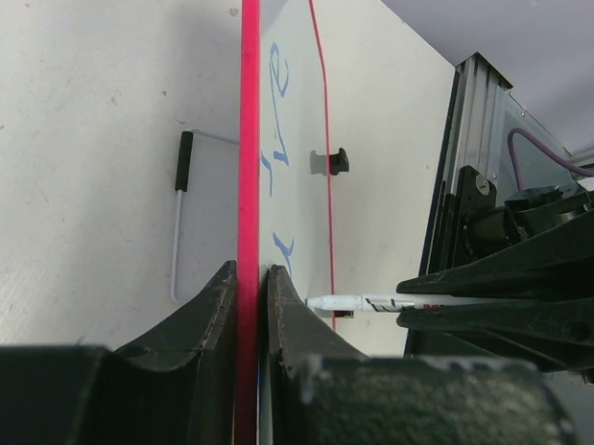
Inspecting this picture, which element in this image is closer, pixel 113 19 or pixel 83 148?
pixel 83 148

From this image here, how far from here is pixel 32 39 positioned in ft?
1.00

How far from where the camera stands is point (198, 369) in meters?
0.07

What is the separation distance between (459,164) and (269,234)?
1.649ft

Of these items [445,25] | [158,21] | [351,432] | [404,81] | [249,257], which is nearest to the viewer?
[351,432]

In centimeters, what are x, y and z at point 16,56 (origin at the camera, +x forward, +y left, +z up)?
(29.8, 21.1, 12.6)

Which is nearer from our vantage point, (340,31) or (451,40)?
(340,31)

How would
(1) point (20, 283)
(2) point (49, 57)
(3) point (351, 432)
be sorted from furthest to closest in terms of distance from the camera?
(2) point (49, 57) > (1) point (20, 283) > (3) point (351, 432)

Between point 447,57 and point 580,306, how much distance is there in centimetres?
59.6

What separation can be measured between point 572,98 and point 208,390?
80.4 cm

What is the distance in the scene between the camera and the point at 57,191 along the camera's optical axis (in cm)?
29.5

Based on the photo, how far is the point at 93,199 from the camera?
0.31 m

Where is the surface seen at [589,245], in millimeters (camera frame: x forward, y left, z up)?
(173, -117, -9)

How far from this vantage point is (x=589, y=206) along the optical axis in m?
0.42

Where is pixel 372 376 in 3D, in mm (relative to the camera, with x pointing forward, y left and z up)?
(33, -6, -12)

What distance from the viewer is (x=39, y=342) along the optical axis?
269 mm

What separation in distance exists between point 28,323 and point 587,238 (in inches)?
12.61

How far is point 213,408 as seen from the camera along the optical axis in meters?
0.09

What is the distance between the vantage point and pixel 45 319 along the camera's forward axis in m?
0.27

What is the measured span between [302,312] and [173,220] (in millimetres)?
266

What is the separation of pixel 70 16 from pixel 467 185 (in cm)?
49.1

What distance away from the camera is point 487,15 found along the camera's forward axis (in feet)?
2.00

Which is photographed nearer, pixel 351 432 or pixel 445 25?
pixel 351 432
